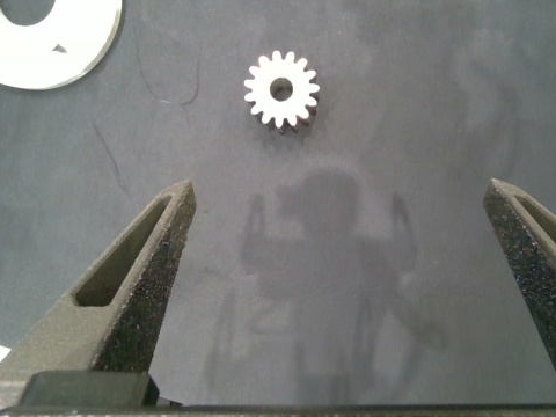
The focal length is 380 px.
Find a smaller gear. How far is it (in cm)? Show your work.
Location: (283, 96)
Edge pixels: (256, 66), (310, 114)
Span in pixels = √((310 - 256)² + (114 - 66)²) = 72 px
Real span ≈ 4.7 cm
Depth = focal length × real span / span in pixels = 380 × 4.7 / 72 = 24.8 cm
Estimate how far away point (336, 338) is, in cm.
29.4
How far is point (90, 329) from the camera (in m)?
0.071
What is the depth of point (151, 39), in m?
0.279
